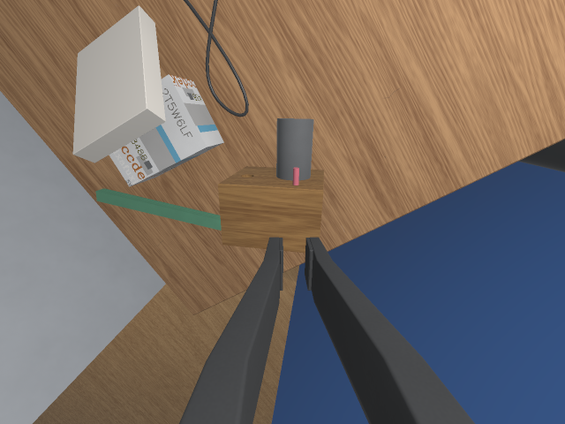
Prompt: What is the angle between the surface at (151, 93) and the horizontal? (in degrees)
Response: 90°

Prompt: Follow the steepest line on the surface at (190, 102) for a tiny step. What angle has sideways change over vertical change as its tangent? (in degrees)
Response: 0°

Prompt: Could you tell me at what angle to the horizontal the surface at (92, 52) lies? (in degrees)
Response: 36°

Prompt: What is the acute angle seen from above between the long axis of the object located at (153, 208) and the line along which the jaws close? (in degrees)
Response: 10°

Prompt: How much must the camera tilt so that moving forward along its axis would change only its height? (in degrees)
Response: 23°

